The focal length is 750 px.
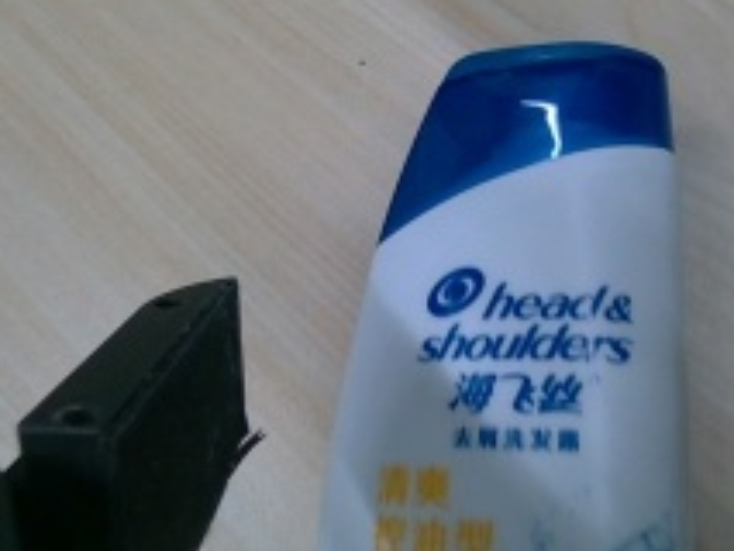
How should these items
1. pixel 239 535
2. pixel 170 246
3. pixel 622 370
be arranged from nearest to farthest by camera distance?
pixel 622 370 < pixel 239 535 < pixel 170 246

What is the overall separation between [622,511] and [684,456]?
0.015 meters

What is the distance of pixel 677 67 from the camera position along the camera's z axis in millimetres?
158

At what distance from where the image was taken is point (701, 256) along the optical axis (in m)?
0.145

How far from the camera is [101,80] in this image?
191 mm

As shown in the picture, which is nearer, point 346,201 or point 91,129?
point 346,201

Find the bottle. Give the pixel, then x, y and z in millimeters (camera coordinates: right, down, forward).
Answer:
[528,408], at (24, 20, 109)

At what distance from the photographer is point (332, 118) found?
0.173 meters

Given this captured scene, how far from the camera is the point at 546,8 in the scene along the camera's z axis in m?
0.169

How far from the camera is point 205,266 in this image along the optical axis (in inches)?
6.67

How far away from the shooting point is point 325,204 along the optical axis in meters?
0.167

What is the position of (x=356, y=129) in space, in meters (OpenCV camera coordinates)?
(-0.002, -0.033, 0.171)

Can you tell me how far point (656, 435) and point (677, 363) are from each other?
1.3cm

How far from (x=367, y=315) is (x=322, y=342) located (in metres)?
0.033

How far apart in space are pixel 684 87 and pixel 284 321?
0.100 metres

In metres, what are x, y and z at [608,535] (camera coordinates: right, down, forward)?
(0.034, 0.036, 0.102)

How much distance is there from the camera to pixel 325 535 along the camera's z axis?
0.120 metres

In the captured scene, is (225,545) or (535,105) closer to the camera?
(535,105)
